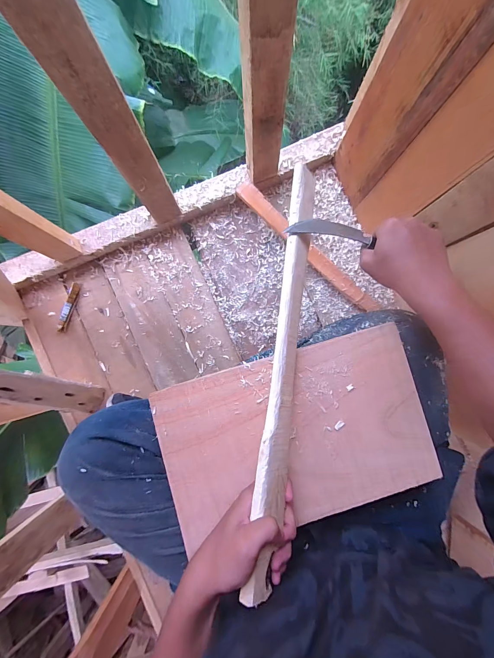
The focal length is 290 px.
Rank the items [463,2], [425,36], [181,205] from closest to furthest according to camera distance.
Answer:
[463,2] → [425,36] → [181,205]

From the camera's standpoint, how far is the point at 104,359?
58.8 centimetres

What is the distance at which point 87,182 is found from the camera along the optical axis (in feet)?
3.52

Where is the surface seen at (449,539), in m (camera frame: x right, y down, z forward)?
(0.401, 0.418, 0.568)

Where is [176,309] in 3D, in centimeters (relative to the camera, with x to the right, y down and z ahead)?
(-14.5, -4.0, 58.9)

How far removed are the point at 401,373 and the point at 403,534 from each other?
20.8 centimetres

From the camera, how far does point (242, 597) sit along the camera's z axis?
27.2 centimetres

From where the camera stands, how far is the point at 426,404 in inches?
15.10

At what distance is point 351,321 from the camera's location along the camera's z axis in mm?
452

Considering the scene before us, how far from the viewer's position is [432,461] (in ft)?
1.21

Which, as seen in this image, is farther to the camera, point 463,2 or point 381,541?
point 381,541

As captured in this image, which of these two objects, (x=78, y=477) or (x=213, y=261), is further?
(x=213, y=261)

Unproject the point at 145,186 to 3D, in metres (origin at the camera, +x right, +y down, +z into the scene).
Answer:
(-0.153, -0.215, 0.434)

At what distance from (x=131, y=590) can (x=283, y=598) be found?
45.4cm

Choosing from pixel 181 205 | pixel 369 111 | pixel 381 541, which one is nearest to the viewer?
pixel 381 541

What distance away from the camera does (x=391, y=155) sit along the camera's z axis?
0.42 meters

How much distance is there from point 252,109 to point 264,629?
58.0 centimetres

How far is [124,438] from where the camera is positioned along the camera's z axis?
1.148ft

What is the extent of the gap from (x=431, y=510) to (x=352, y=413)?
197 millimetres

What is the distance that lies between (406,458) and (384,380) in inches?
4.06

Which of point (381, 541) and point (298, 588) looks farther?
point (381, 541)

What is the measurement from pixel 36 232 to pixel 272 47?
41.6 centimetres

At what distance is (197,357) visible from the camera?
590mm
